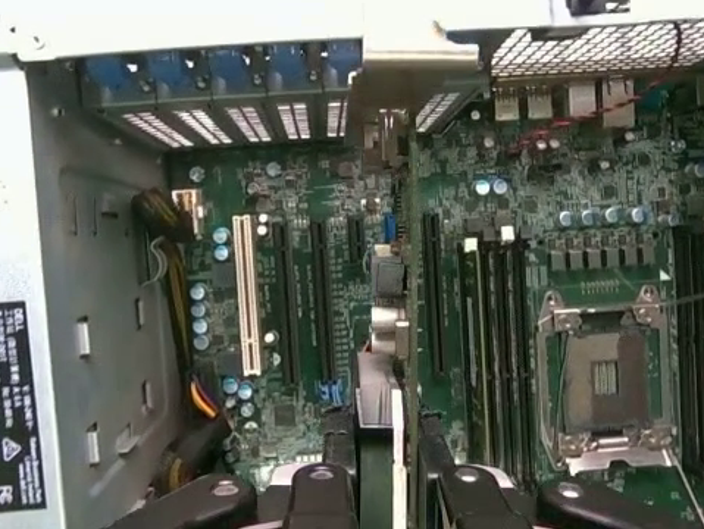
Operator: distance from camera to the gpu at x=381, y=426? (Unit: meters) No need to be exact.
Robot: I'd estimate 0.14 m.
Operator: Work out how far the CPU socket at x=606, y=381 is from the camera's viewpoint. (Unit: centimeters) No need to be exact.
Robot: 33 cm.
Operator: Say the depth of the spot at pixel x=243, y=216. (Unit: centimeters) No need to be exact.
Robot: Around 30 cm.
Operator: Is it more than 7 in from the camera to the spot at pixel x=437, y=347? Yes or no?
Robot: yes
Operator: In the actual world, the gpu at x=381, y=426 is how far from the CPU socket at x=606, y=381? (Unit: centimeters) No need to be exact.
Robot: Looks like 24 cm.
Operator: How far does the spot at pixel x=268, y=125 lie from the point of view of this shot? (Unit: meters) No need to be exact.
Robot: 0.26 m or so.
